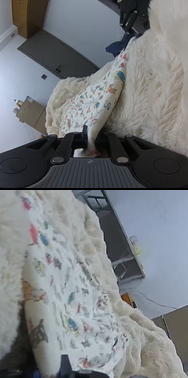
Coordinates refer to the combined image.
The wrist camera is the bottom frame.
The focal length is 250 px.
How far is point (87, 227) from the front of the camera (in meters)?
1.394

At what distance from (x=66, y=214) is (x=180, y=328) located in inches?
44.02

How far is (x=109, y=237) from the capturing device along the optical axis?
2287 millimetres

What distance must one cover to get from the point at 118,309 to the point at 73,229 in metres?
0.374

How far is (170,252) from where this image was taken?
2273 millimetres

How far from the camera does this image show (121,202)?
267.0cm

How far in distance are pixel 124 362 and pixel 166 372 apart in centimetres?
21.1

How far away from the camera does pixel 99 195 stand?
2.457 metres

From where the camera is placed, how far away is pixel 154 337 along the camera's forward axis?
0.765m

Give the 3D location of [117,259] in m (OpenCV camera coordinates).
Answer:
(0.193, -0.202, 2.019)

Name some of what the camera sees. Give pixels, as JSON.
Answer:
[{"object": "cloth", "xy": [63, 299]}]

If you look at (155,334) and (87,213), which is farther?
(87,213)

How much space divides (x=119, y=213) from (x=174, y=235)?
0.657 meters

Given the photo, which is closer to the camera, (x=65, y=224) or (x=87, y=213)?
(x=65, y=224)

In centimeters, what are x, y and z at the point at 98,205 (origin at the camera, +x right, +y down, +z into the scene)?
(6.9, -82.6, 253.2)

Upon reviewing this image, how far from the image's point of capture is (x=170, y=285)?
214.6cm

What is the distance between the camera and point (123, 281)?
2.278 m
